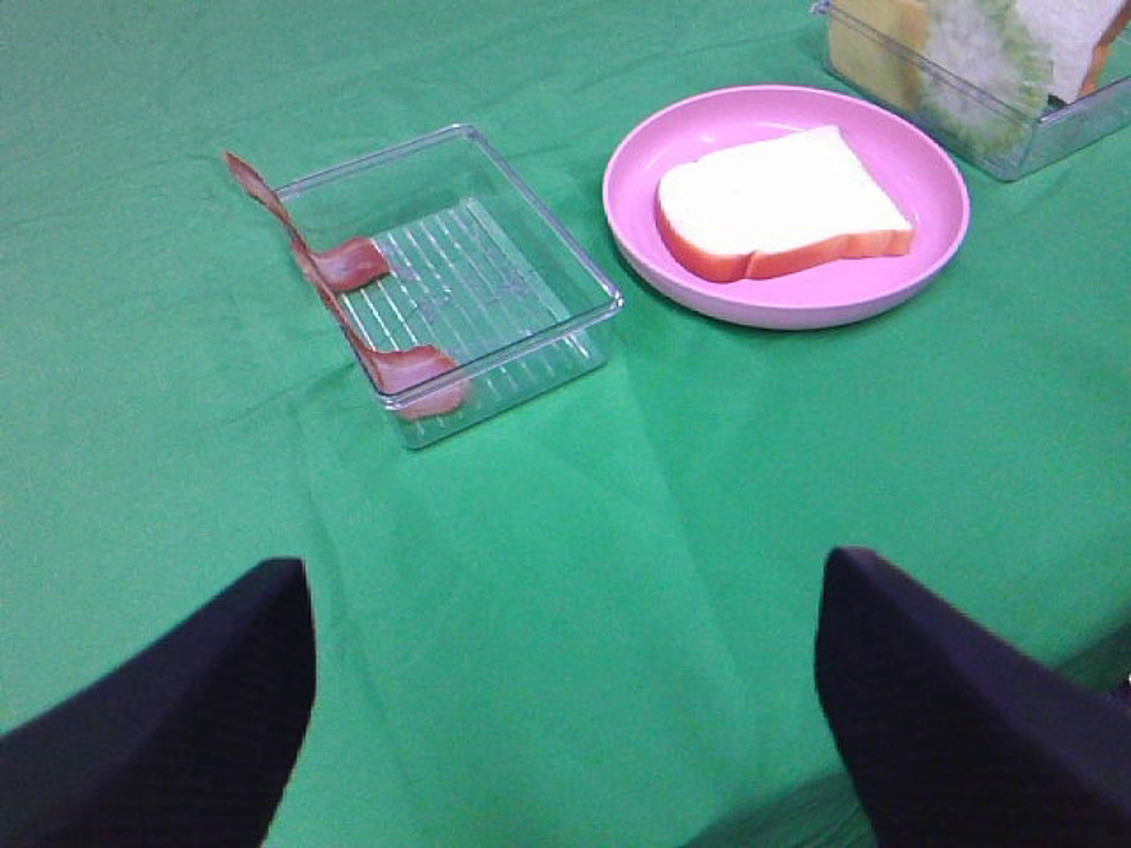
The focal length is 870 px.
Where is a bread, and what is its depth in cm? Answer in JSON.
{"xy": [787, 204], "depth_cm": 51.5}
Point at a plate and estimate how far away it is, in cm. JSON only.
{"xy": [845, 290], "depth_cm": 49.7}
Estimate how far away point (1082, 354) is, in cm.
46.4
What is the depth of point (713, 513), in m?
0.413
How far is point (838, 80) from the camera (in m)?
0.644
